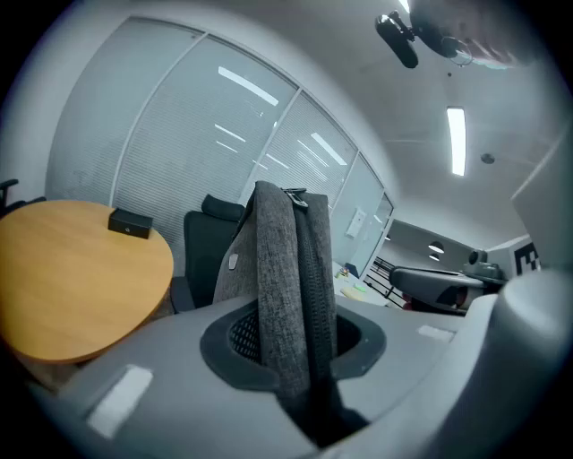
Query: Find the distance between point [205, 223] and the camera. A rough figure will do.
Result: The camera is 0.8 m from point [205, 223].
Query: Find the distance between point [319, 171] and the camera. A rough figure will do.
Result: That's 1.4 m.
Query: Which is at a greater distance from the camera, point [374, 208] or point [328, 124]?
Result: point [374, 208]
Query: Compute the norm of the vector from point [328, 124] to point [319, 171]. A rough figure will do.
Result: I'd say 0.6 m.
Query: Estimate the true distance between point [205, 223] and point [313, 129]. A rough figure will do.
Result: About 1.3 m.
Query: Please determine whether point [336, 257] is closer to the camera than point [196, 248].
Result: no
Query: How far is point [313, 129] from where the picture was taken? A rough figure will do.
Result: 1.2 m from the camera.
